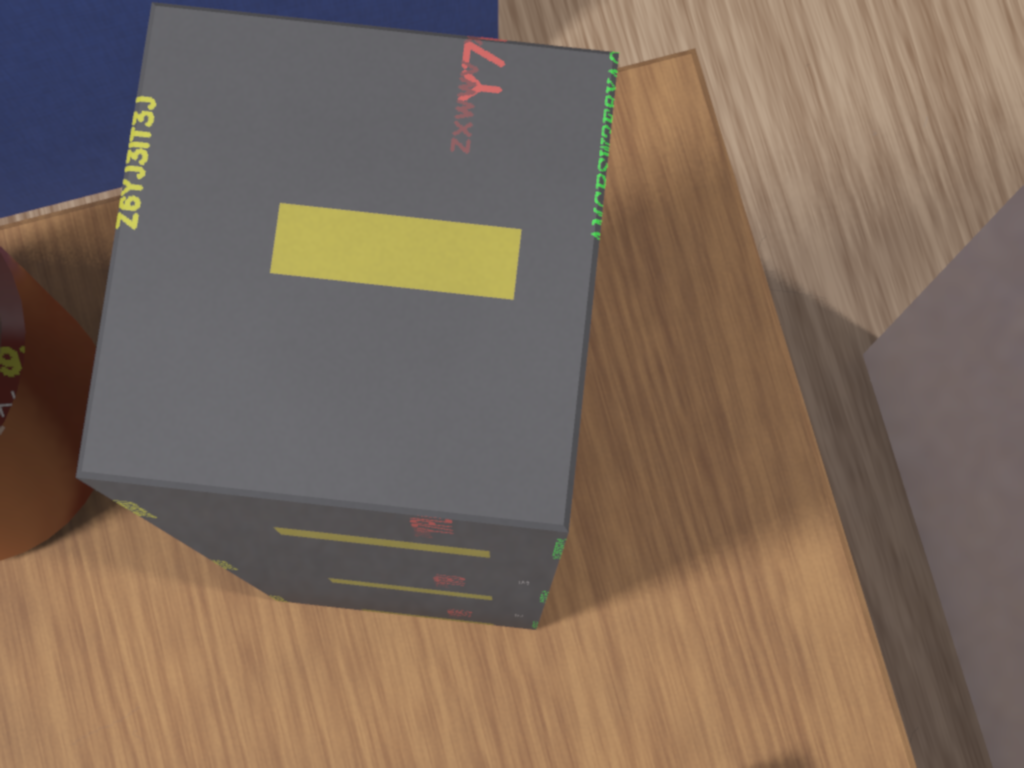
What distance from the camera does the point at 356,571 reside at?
0.332 meters

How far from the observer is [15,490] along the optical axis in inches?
15.50

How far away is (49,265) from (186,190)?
0.235 m

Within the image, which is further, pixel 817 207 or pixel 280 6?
pixel 817 207

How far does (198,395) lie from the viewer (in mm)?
236

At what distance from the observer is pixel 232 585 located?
44.8 cm

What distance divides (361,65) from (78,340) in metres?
0.199

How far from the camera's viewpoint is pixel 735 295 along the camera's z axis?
0.463 metres

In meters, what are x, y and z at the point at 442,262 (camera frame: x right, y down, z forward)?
(-0.009, -0.016, 0.240)

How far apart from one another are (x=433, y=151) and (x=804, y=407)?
236 mm

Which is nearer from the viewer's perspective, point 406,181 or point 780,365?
point 406,181

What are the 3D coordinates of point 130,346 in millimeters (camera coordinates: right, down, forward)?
(-50, -5, 237)

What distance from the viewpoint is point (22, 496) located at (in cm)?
40.1

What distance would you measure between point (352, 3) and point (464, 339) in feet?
2.536

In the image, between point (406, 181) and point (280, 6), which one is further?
point (280, 6)

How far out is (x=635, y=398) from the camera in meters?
0.458

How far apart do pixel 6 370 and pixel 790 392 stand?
0.649ft

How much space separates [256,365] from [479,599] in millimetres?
140

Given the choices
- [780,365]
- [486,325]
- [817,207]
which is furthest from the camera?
[817,207]

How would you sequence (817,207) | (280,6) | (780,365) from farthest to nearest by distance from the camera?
(817,207) > (280,6) > (780,365)

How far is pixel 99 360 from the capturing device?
0.237 metres

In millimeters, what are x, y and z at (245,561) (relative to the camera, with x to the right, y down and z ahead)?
(-50, 33, 338)

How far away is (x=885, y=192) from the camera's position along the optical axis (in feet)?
3.813
